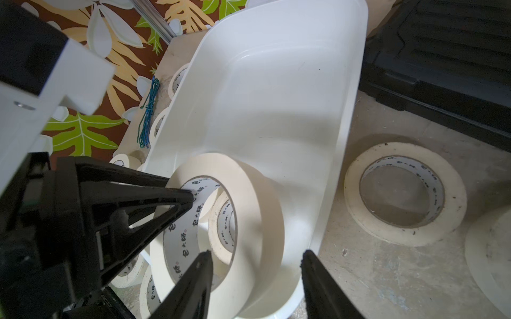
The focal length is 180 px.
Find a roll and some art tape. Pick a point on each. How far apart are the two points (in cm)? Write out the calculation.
Roll: pixel (412, 157), depth ≈ 21.7 cm
Art tape: pixel (119, 158), depth ≈ 49.0 cm
Gap in the image plane ≈ 56.0 cm
Depth gap = 49.0 − 21.7 = 27.3 cm
Total distance = √(gap in the image plane² + depth gap²) = √(56.0² + 27.3²) = 62.3 cm
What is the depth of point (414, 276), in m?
0.210
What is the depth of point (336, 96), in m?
0.315
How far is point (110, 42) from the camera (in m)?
0.561
